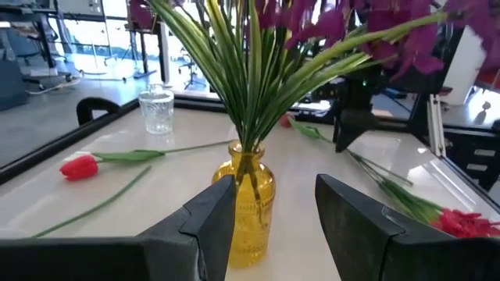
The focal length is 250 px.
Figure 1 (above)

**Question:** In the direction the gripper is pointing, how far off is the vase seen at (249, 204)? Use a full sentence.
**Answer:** The forward offset of the vase seen at (249, 204) from the gripper's fingertips along the gripper's pointing direction is 8.7 cm.

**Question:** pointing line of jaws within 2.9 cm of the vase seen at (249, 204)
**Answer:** Nope

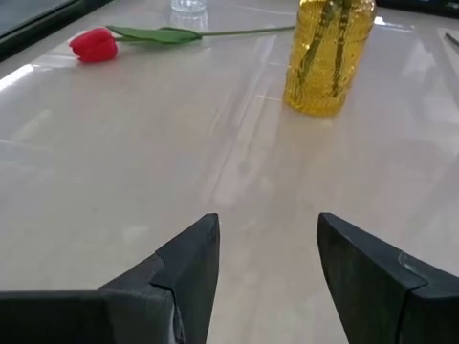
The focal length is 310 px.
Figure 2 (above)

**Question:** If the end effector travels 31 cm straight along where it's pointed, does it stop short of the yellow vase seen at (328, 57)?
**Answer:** Nope

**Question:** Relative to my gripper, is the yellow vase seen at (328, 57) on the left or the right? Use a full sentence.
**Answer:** With respect to the fingers, the yellow vase seen at (328, 57) is located on the right.

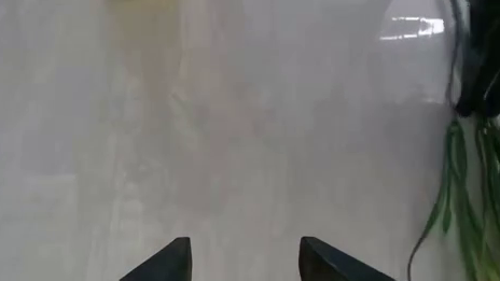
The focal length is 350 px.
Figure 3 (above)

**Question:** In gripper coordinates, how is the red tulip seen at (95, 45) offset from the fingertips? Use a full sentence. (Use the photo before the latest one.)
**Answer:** The fingertips will meet the red tulip seen at (95, 45) after a gripper-frame move of 16.9 cm left, 7.4 cm up and 26.6 cm forward.

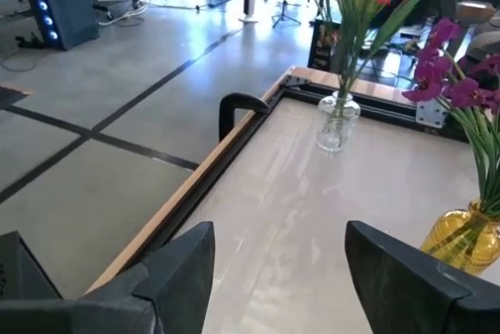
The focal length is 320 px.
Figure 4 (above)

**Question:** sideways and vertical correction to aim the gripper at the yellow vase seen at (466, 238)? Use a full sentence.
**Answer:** Relative to where the gripper currently aims, the yellow vase seen at (466, 238) lies 21.3 cm right and 11.3 cm down.

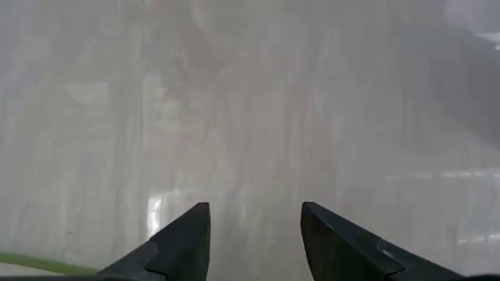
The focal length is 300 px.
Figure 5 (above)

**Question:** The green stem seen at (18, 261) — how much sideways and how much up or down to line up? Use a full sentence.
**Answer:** Relative to where the gripper currently aims, the green stem seen at (18, 261) lies 11.5 cm left and 3.9 cm down.

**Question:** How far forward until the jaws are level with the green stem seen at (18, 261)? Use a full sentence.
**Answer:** Moving straight along its axis, the tool tip reaches the level of the green stem seen at (18, 261) after 2.3 cm.

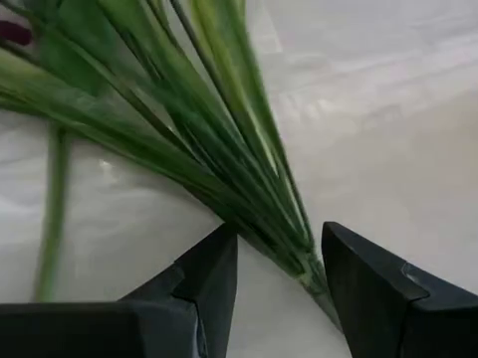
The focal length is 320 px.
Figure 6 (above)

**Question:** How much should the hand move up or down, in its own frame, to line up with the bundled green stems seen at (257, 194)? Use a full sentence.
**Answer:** Looking through the wrist camera, the vertical separation between the gripper's forward line and the bundled green stems seen at (257, 194) is 1.2 cm up.

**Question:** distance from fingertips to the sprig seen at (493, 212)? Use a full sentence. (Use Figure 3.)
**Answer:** The Euclidean distance from the gripper fingertips to the sprig seen at (493, 212) is 18.7 cm.

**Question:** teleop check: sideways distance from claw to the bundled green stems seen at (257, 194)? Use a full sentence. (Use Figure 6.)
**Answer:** Taken left-right from the claw, the bundled green stems seen at (257, 194) are located 0.8 cm left.

